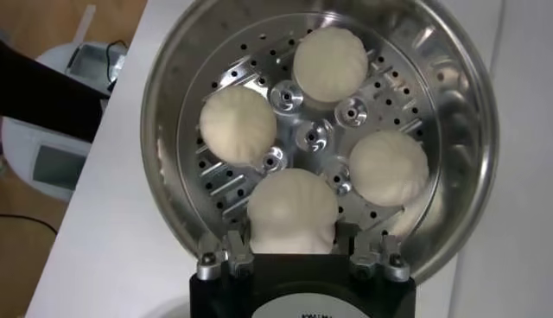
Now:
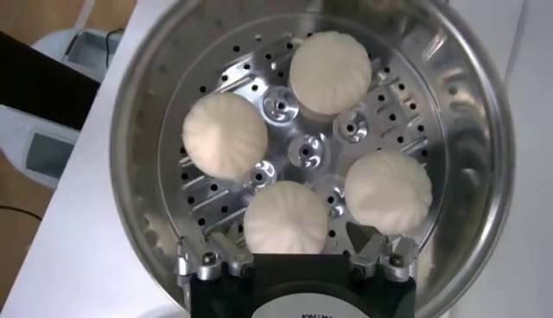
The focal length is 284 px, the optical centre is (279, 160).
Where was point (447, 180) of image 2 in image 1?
[441, 155]
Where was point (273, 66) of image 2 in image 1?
[278, 61]
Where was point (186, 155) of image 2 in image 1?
[203, 144]
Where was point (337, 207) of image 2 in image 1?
[344, 185]
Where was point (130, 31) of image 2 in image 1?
[138, 39]
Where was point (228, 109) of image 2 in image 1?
[240, 100]
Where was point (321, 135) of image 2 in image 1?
[325, 120]
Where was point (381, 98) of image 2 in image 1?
[377, 85]
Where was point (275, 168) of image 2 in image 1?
[284, 154]
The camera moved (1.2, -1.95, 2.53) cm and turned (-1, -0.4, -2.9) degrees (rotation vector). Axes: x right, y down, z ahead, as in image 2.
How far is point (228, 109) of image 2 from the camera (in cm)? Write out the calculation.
Match in image 1: (240, 100)
Lens distortion: small
Corrected for the turn = (240, 100) rotated by (1, 0.4, 2.9) degrees = (245, 93)
Parallax in x = 245 - 228 = 17 px
Pixels from centre = 245 - 279 = -34 px
Depth = (focal length × move right - pixels from centre × move ahead) / parallax = (284 × 1.2 - (-34) × 2.53) / 17 = (340.8 - (-86.02)) / 17 = 426.82 / 17 = 25.1 cm
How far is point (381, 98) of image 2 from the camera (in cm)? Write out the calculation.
Match in image 1: (377, 85)
Lens distortion: small
Corrected for the turn = (377, 85) rotated by (1, 0.4, 2.9) degrees = (384, 85)
Parallax in y = 85 - 98 = -13 px
Pixels from centre = 85 - 160 = -75 px
Depth = (focal length × move down - pixels from centre × move ahead) / parallax = (284 × (-1.95) - (-75) × 2.53) / (-13) = (-553.8 - (-189.75)) / (-13) = -364.05 / (-13) = 28.0 cm
